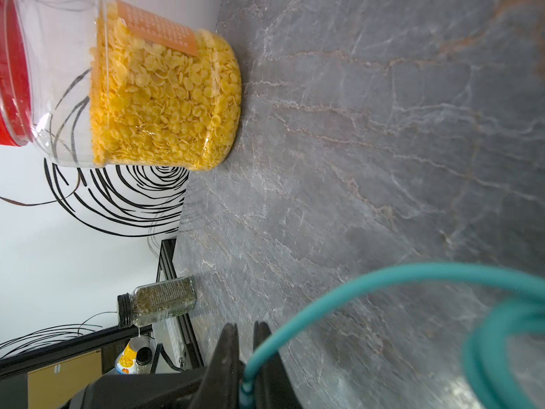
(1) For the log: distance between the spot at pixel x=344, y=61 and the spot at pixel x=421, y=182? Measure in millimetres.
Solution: Roughly 80 millimetres.
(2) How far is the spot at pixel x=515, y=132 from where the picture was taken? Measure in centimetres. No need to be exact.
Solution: Estimated at 9 centimetres.
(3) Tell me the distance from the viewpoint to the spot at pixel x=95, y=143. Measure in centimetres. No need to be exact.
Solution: Estimated at 17 centimetres.
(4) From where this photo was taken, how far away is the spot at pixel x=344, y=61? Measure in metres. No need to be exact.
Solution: I'd estimate 0.14 metres.
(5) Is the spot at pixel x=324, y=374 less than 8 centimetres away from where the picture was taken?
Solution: Nope
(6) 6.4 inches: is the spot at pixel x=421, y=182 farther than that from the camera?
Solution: Nope
